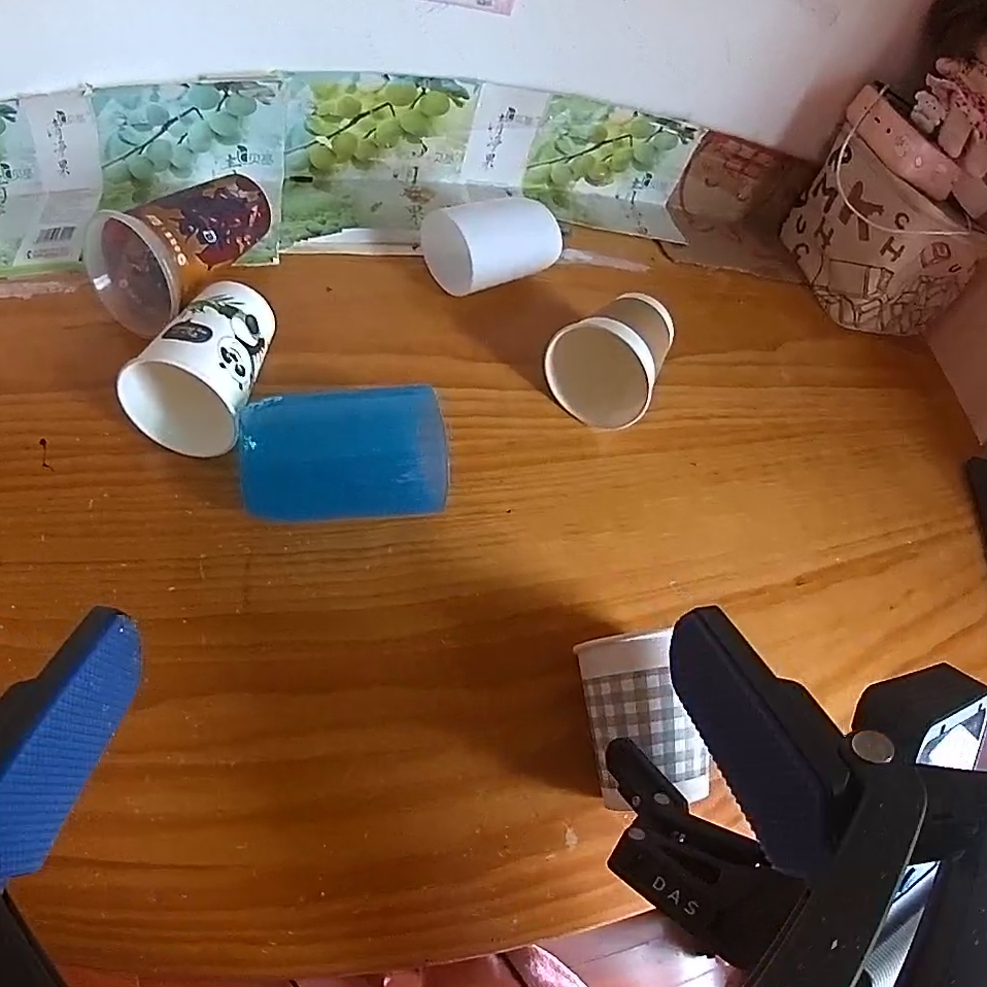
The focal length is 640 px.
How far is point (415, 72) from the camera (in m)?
0.431
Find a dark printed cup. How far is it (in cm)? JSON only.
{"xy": [182, 248], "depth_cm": 34.8}
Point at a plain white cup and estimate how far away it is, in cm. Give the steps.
Position in the image: (491, 245)
Opposite edges: (478, 201), (503, 284)
Size in the image = √((503 − 478)² + (284 − 201)²) = 87 px
Physical size ≈ 6.1 cm
Distance = focal length × physical size ÷ size in the image = 640 × 6.1 ÷ 87 = 44.9 cm
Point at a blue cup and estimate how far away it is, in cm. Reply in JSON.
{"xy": [342, 454], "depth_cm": 30.0}
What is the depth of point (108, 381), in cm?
36.6
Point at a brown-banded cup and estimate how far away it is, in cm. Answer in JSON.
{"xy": [605, 372], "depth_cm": 37.3}
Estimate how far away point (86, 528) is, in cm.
31.3
